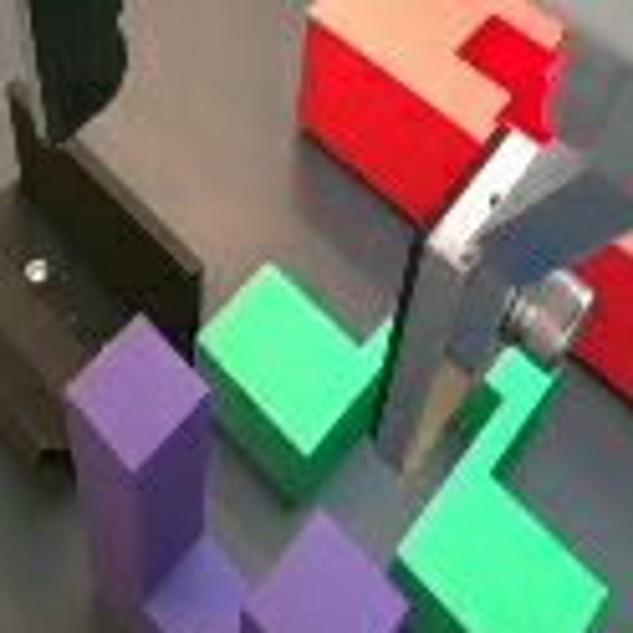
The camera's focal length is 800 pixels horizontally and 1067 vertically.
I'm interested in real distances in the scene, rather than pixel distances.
A straight line from the point at <104, 518> to the point at <436, 446> would be 15 centimeters long.
The estimated depth of the point at <12, 74> from the camera is 43 centimeters.
The segment joining the point at <155, 303> and the point at <268, 477> has a length of 7 centimeters.
Between the point at <436, 446> and the point at <104, 518>, the one more in the foreground is the point at <104, 518>.
Looking through the camera, the point at <268, 477> is about 33 centimeters away.
Between the point at <319, 620> and the point at <155, 303>, the one that lies farther from the camera is the point at <155, 303>.
The point at <262, 257> is at a depth of 38 centimeters.
